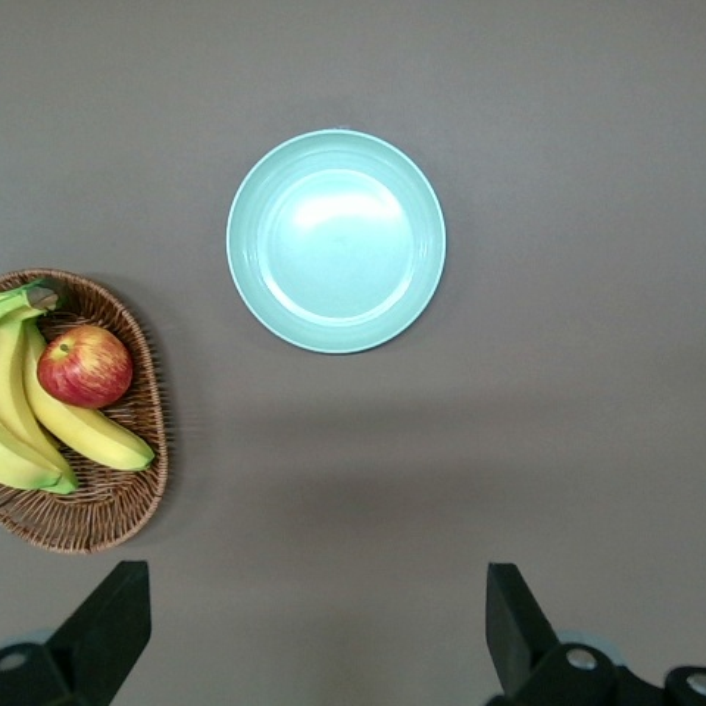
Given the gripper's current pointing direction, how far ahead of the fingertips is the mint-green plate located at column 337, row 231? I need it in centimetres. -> 37.8
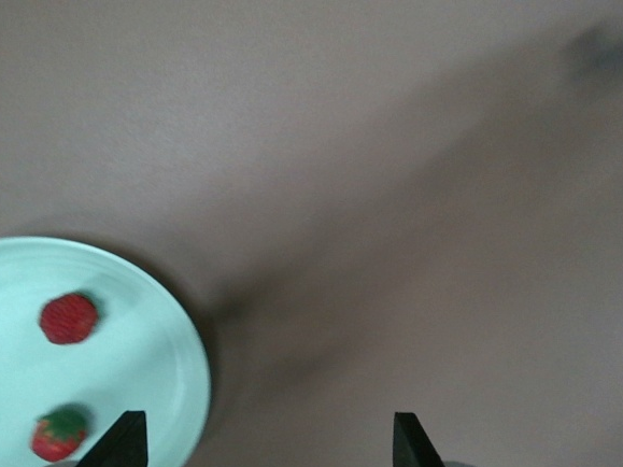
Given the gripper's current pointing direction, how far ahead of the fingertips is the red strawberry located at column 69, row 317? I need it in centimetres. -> 8.6
